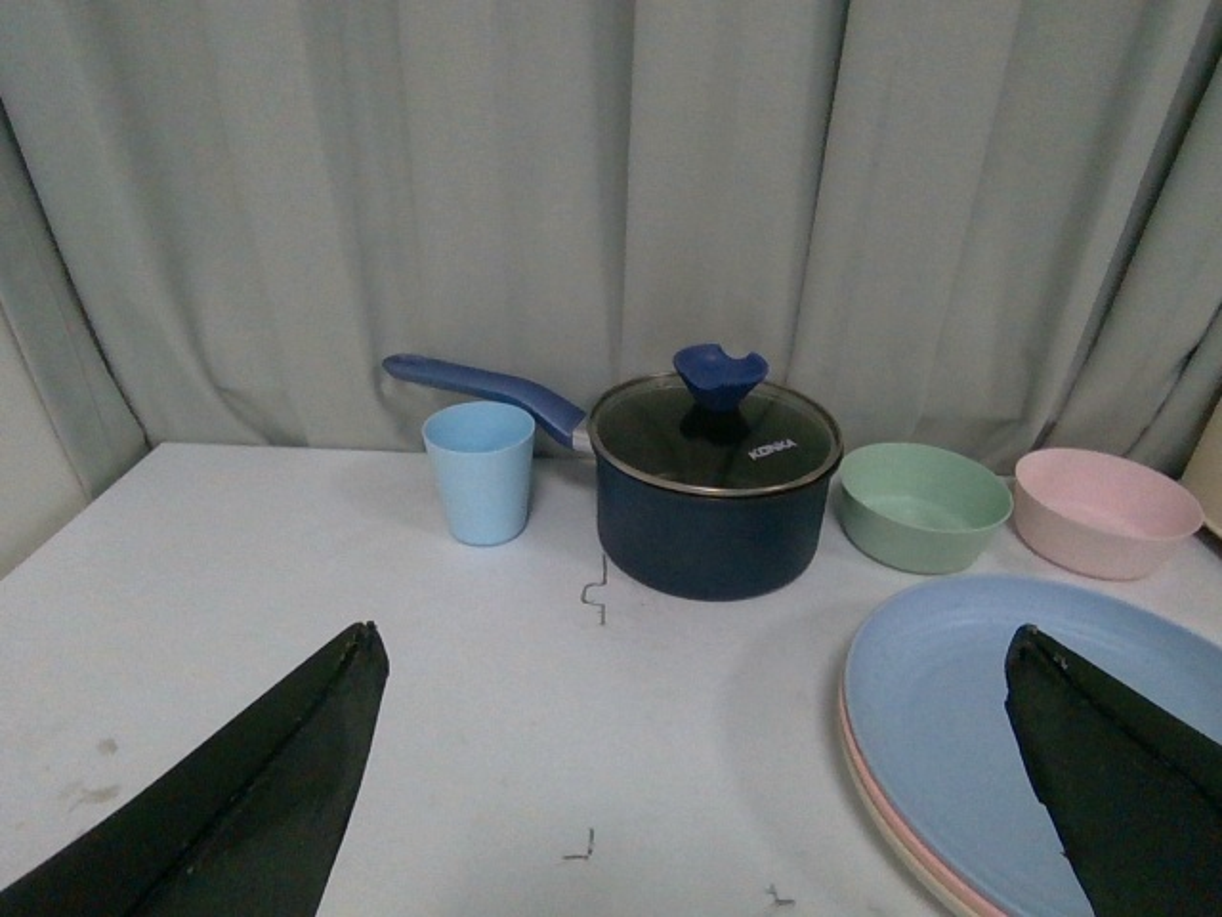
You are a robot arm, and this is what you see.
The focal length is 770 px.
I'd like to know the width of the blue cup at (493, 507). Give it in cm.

6.5

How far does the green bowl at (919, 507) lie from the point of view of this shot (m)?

0.601

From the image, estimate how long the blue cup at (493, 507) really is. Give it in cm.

10.4

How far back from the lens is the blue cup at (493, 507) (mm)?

530

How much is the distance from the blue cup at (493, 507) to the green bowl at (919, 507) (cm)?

33.3

